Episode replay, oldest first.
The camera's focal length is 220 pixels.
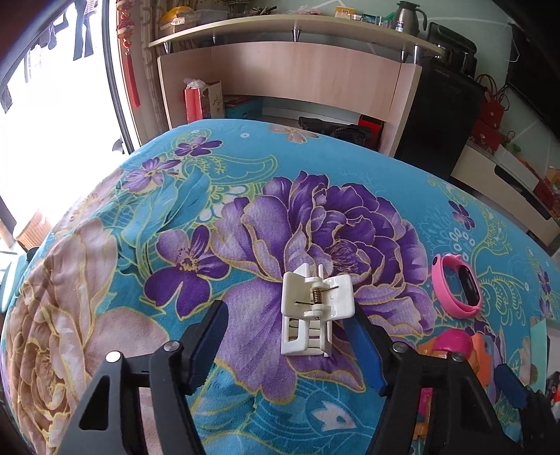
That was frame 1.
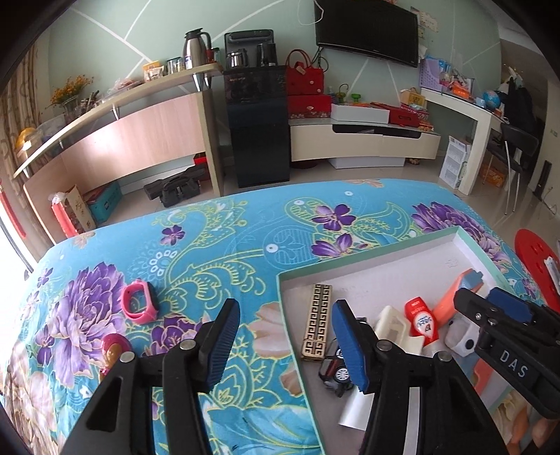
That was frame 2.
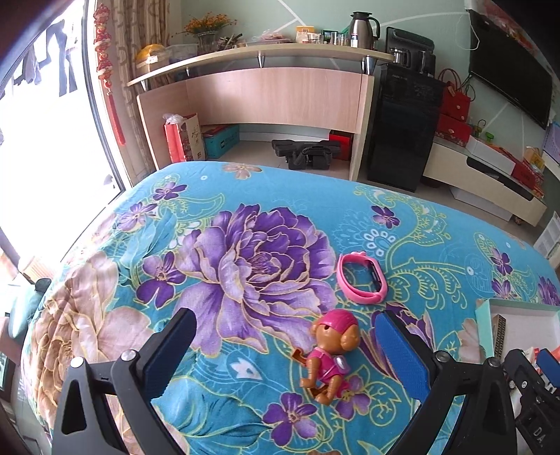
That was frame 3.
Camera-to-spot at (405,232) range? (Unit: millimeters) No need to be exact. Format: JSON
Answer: {"value_mm": 268}
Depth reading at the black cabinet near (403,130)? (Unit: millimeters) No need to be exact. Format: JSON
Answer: {"value_mm": 882}
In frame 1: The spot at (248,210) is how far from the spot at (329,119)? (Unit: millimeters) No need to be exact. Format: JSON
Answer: {"value_mm": 1409}
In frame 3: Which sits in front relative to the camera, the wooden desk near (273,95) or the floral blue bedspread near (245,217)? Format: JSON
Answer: {"value": "floral blue bedspread"}
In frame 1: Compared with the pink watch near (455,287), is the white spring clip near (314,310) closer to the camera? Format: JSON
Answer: {"value": true}
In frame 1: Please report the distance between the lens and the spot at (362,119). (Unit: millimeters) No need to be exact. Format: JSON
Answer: {"value_mm": 1089}
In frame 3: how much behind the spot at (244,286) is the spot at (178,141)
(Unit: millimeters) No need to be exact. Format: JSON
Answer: {"value_mm": 830}
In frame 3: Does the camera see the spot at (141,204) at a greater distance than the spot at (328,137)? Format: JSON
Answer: {"value": false}
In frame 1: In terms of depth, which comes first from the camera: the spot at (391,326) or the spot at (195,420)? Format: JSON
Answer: {"value": "spot at (195,420)"}
